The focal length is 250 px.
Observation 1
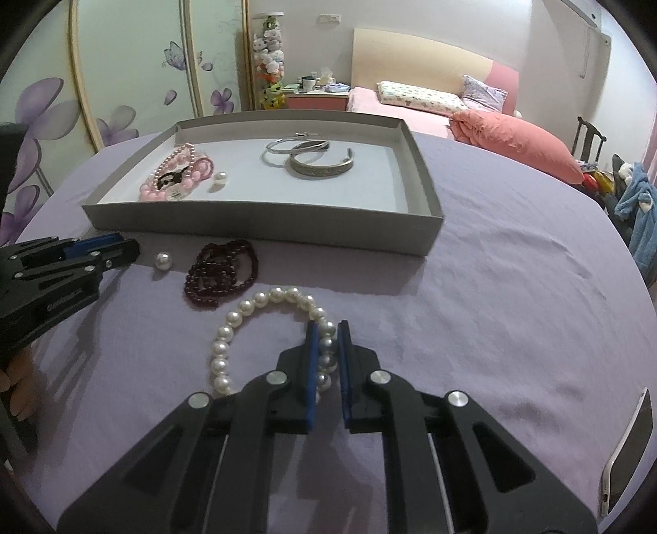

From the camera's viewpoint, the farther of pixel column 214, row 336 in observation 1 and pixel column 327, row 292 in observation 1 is pixel column 327, row 292 in observation 1.
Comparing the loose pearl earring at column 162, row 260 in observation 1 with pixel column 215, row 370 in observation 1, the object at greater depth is the loose pearl earring at column 162, row 260 in observation 1.
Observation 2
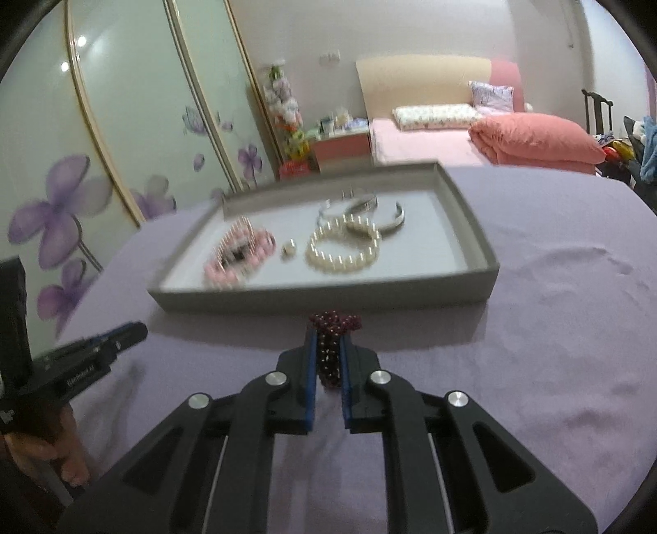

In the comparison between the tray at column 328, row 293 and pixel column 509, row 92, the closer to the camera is the tray at column 328, row 293.
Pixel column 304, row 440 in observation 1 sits 9.4 centimetres from the camera.
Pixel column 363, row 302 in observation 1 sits 14.2 centimetres from the camera.
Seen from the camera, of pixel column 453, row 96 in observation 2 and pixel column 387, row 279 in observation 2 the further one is pixel column 453, row 96 in observation 2.
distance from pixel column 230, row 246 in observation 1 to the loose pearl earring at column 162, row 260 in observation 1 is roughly 5.1 centimetres
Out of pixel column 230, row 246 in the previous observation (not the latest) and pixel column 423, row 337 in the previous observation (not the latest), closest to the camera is pixel column 423, row 337 in the previous observation (not the latest).
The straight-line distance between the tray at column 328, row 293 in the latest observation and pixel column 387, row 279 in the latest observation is 4.2 centimetres.
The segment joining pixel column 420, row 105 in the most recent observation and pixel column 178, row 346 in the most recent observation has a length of 220.4 centimetres.
